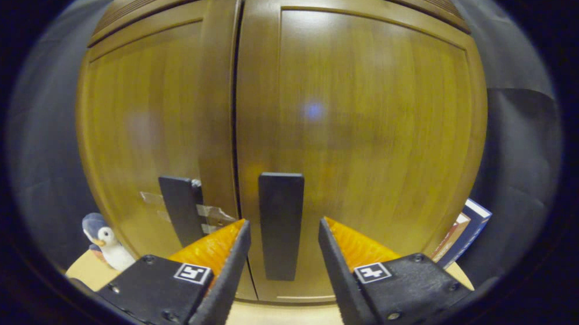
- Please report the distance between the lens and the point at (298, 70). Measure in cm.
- 12.1 centimetres
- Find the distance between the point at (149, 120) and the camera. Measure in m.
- 0.136 metres
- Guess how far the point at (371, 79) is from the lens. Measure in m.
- 0.122 metres
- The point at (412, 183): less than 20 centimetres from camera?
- yep
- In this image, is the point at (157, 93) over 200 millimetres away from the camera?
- nope
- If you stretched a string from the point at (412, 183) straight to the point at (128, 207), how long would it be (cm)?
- 34.2 centimetres
